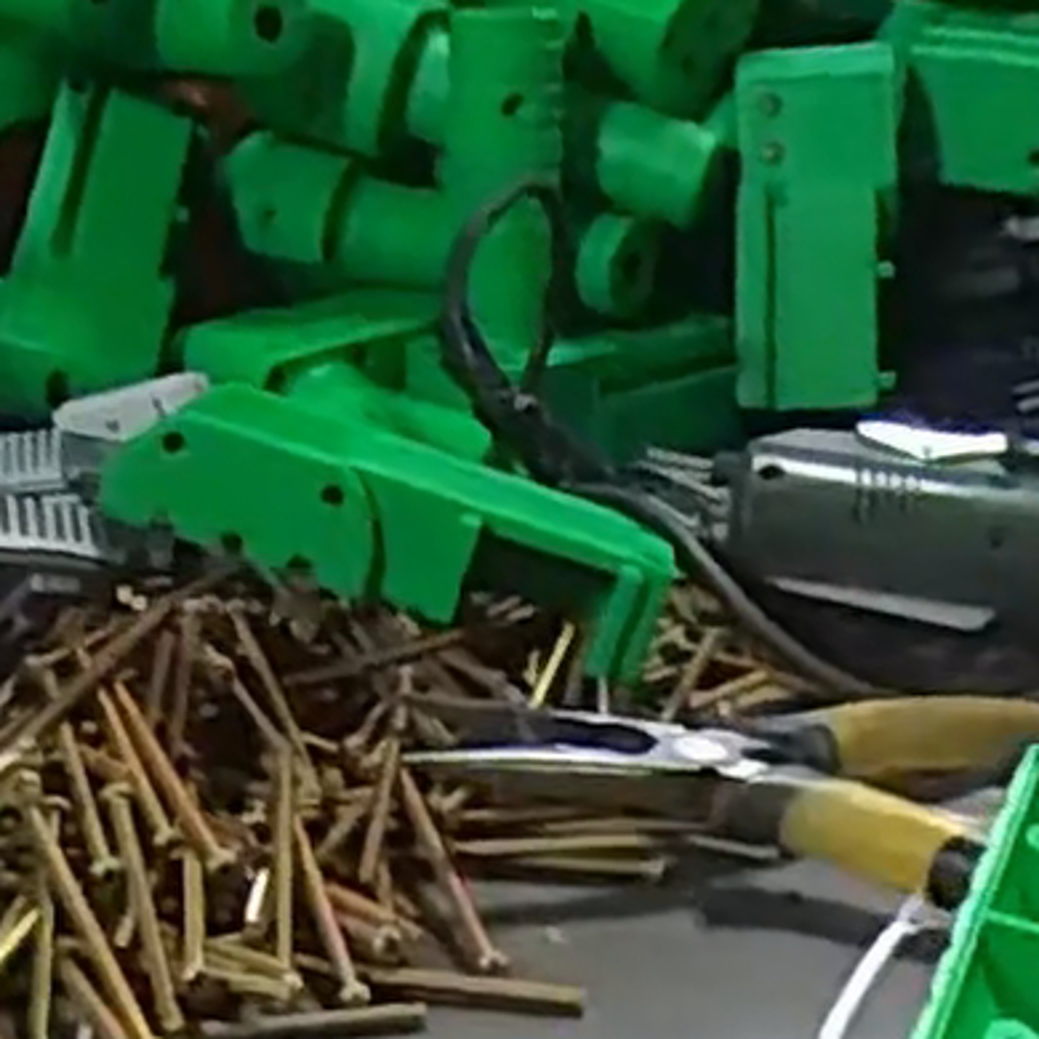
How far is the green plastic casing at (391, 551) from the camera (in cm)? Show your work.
Edges: (132, 440), (658, 623)
Actual span ≈ 11.9 cm
Apparent span = √((658 − 132)² + (623 − 440)²) = 557 px
Focal length ≈ 1930 px
Depth = focal length × actual span / apparent span = 1930 × 11.9 / 557 = 41.2 cm
